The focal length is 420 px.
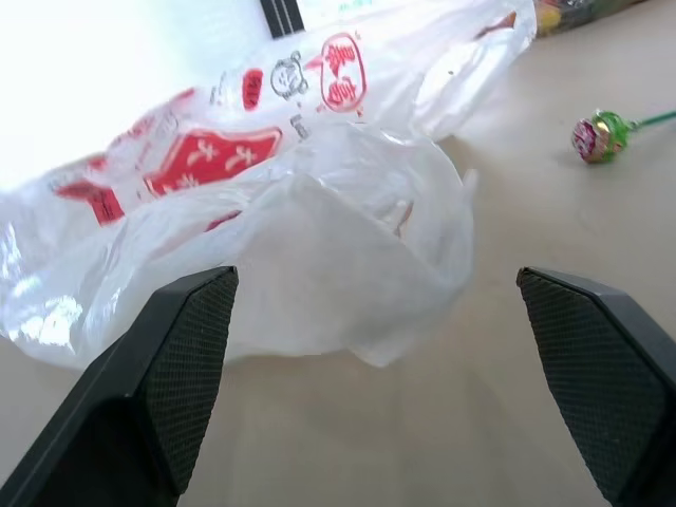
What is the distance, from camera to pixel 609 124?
207 millimetres

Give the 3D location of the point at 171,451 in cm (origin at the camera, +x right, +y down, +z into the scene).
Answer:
(-2.6, 3.1, 6.5)

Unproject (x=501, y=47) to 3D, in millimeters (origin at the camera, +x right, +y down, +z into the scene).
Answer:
(111, -142, 283)

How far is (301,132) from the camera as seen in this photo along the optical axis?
30.8cm

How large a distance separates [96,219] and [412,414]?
0.732ft

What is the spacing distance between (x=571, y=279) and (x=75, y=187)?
0.902ft

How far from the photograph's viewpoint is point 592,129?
0.211 metres

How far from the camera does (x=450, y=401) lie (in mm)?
121

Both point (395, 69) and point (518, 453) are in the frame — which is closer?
point (518, 453)

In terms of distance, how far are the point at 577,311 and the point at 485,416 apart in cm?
4.9

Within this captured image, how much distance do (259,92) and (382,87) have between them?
9.5 cm

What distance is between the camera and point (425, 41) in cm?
29.1

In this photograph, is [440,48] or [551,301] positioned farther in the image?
[440,48]

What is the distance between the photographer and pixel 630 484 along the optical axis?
0.064 metres

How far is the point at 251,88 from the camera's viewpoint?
1.049 feet

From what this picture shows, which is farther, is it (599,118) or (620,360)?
(599,118)

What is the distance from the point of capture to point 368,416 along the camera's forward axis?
12.4 centimetres
